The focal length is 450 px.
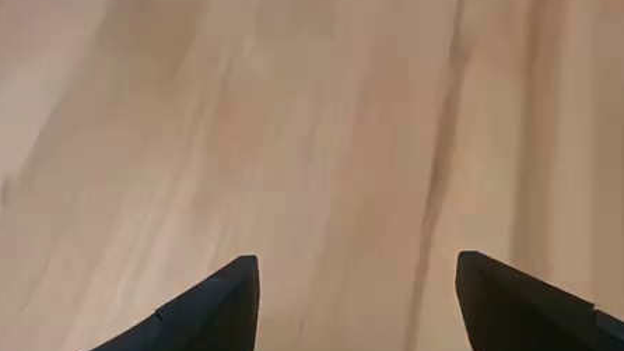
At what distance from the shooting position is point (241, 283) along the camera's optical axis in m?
0.087

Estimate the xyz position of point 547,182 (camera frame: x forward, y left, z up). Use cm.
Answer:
(24.9, -13.0, -0.4)

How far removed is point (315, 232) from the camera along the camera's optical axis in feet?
0.702

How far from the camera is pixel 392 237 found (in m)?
0.220

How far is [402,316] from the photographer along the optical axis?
8.12 inches

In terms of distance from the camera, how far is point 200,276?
0.197 m

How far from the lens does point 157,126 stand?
219 millimetres

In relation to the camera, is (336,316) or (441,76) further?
(441,76)

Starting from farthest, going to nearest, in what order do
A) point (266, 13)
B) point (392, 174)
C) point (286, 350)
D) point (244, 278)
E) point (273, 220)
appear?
point (266, 13)
point (392, 174)
point (273, 220)
point (286, 350)
point (244, 278)

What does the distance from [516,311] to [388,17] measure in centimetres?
22.7

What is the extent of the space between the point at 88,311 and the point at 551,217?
0.757 feet

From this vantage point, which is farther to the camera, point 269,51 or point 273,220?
point 269,51

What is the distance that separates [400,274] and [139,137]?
140 mm

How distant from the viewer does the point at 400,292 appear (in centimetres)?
21.0

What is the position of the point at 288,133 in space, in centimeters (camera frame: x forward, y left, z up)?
(23.1, 1.2, 2.1)

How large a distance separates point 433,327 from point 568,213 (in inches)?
4.11

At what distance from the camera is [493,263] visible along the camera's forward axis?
0.317 ft

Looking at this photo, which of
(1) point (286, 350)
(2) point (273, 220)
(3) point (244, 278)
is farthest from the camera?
(2) point (273, 220)

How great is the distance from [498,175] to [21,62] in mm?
248

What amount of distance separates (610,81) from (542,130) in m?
0.069

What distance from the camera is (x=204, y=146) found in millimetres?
220

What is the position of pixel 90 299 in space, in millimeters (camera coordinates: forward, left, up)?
(185, 92, -52)
